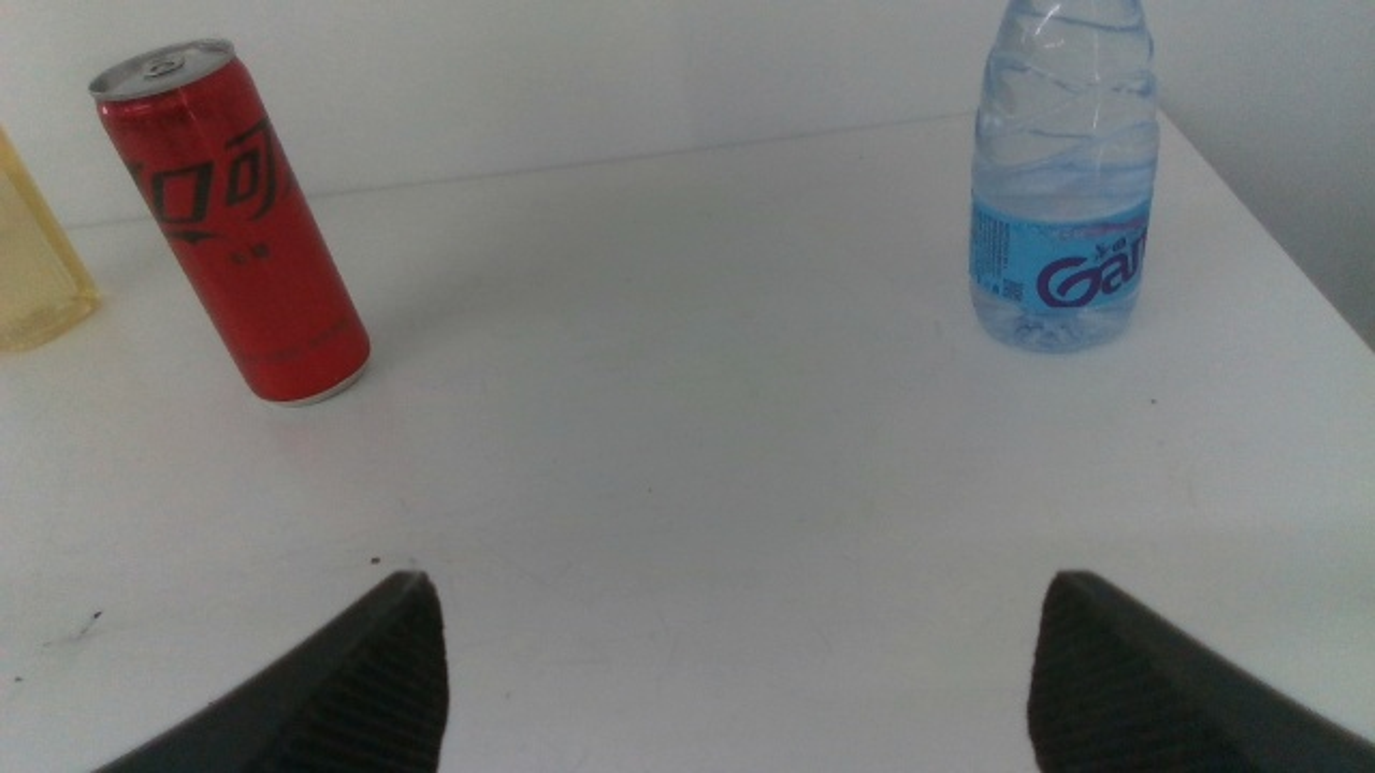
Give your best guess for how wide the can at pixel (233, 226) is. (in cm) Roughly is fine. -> 5 cm
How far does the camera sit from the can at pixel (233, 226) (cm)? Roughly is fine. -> 38 cm
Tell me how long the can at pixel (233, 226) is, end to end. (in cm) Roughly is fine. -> 15 cm
